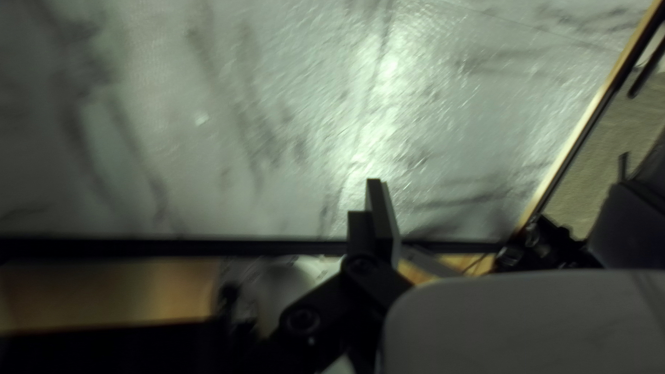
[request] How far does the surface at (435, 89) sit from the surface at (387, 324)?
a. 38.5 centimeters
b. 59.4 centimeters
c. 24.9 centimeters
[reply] a
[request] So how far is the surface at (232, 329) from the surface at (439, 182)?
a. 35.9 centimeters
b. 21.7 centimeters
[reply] a
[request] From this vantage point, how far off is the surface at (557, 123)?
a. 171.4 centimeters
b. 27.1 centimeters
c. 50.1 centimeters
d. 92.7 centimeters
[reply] c
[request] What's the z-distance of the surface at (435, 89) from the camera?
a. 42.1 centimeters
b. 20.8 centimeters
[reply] a
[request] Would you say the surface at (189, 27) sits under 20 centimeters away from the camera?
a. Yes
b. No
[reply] b
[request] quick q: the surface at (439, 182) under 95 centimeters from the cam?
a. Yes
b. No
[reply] a
